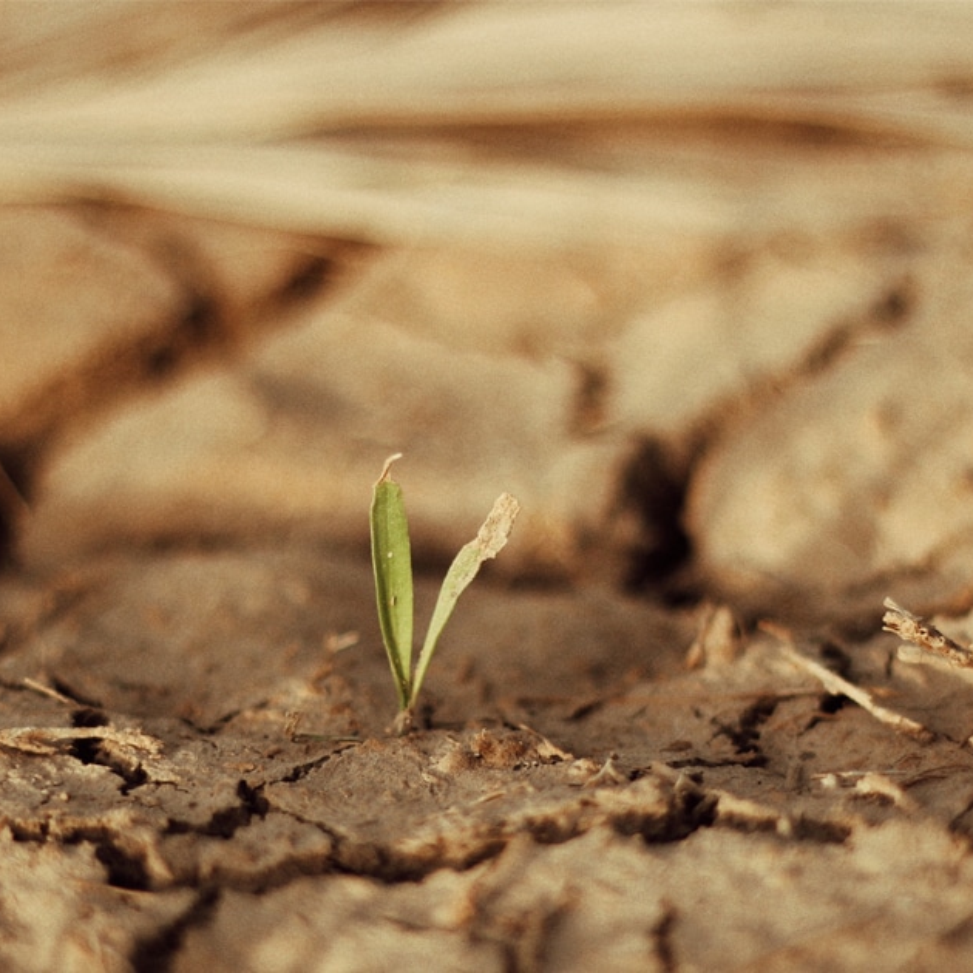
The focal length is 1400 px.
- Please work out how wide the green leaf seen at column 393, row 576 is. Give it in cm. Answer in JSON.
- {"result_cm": 0.4}
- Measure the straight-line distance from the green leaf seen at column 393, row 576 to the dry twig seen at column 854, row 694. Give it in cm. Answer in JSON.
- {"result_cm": 5.3}
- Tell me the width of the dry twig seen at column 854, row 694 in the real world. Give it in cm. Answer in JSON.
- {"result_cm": 0.2}
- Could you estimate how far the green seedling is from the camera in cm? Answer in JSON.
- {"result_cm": 15.8}
